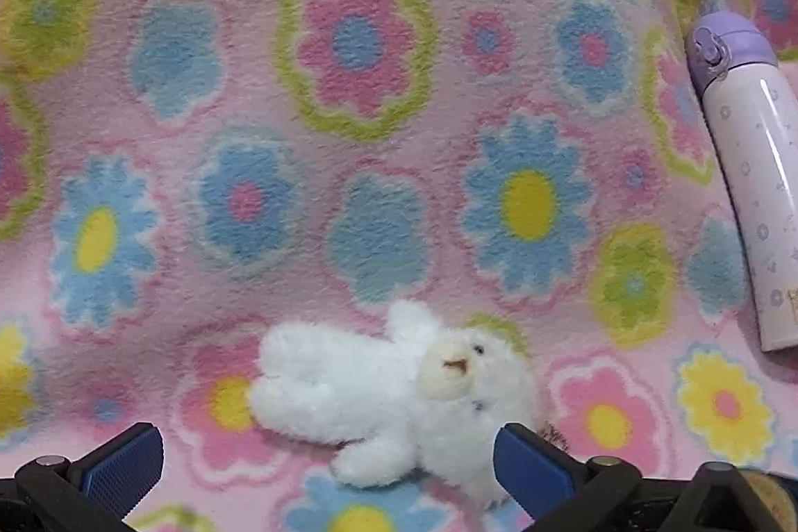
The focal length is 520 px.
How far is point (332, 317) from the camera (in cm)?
21.9
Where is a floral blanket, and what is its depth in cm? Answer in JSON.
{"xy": [205, 101], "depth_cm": 19.8}
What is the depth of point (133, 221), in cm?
20.6
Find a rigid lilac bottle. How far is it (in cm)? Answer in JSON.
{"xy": [734, 88], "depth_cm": 19.5}
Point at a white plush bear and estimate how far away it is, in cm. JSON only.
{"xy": [425, 399], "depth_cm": 17.6}
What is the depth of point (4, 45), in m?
0.17
